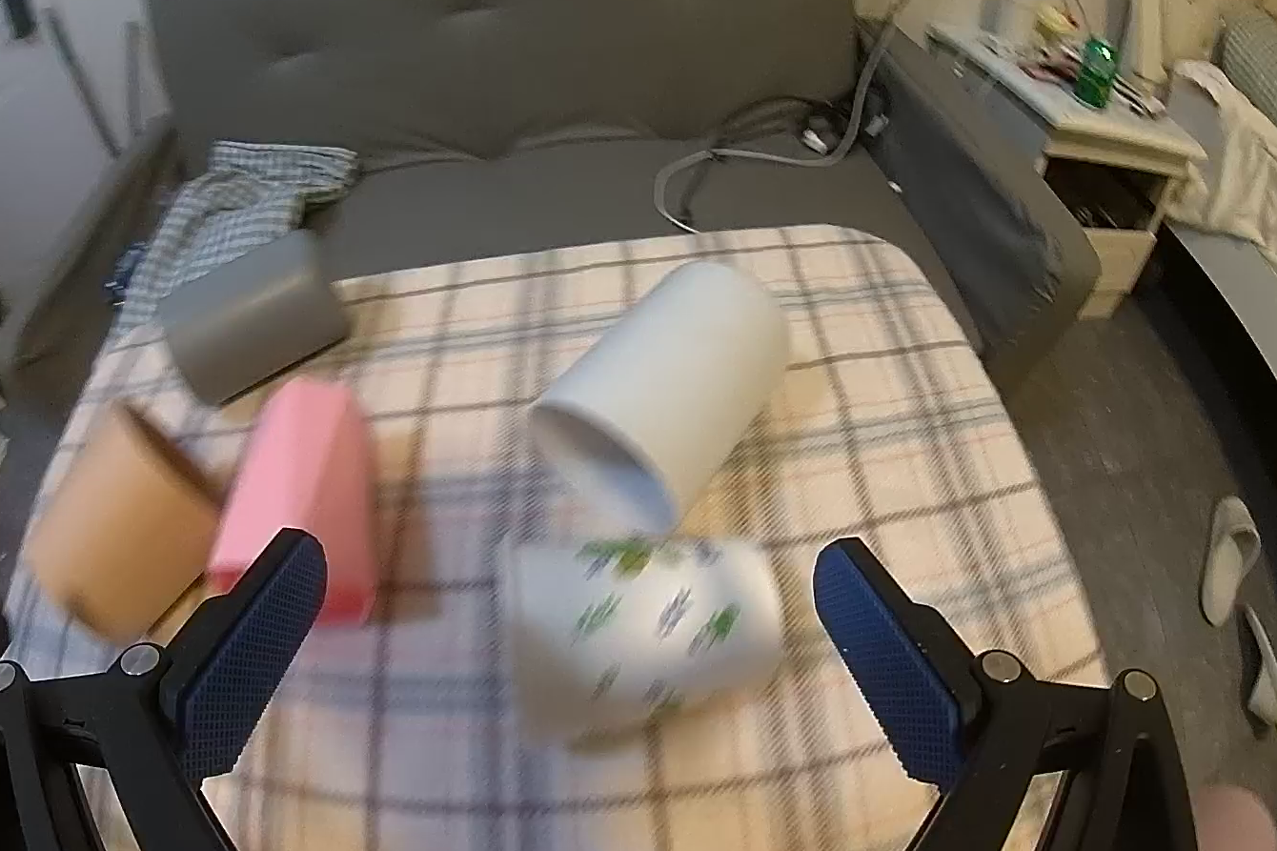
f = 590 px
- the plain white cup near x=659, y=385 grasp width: 7 cm
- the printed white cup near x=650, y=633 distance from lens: 15 cm
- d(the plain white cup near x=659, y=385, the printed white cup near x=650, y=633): 8 cm
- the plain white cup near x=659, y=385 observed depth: 20 cm
